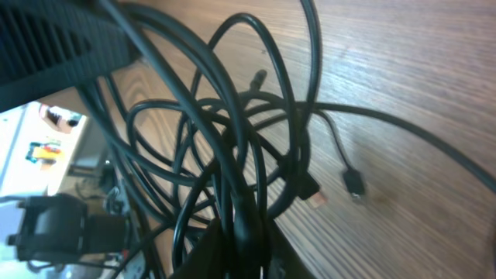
Input: Is the small plug at (352, 177) less than 8.5 inches from the gripper's fingertips?
Output: Yes.
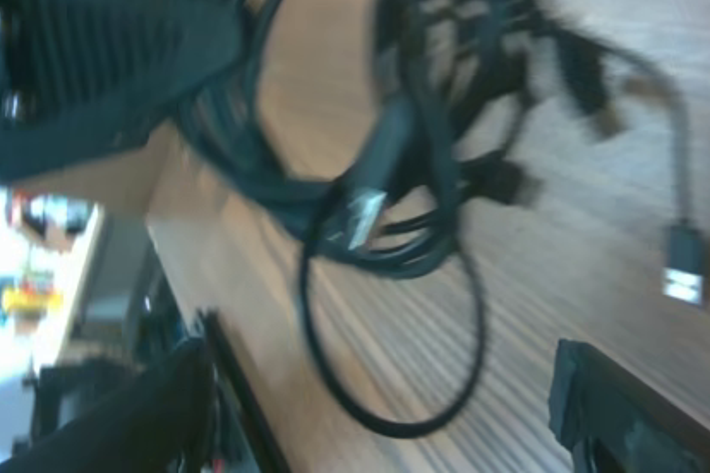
Input: Is the small plug at (688, 256) less than 3.4 inches from the gripper's fingertips?
Output: No.
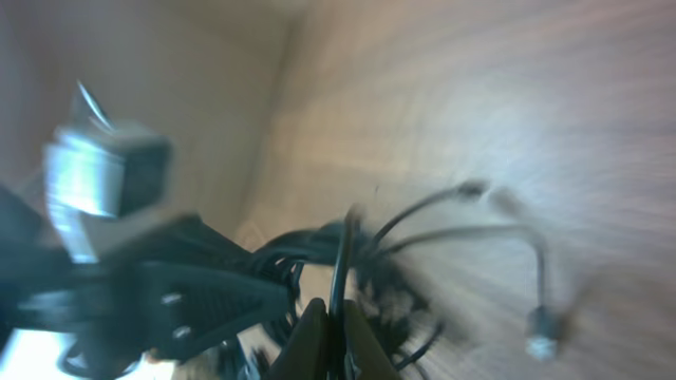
Input: Is the small plug at (543, 321) less than 3 inches from the gripper's fingertips?
Output: No.
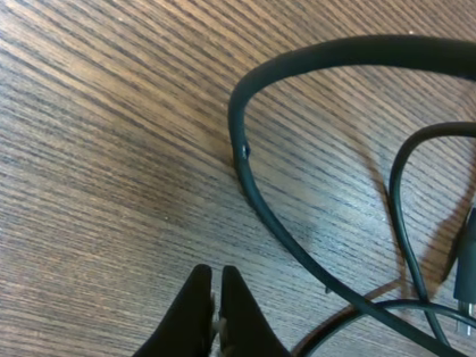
Input: Is the black plug at (470, 249) less than 3 inches from the gripper's fingertips?
Output: No.
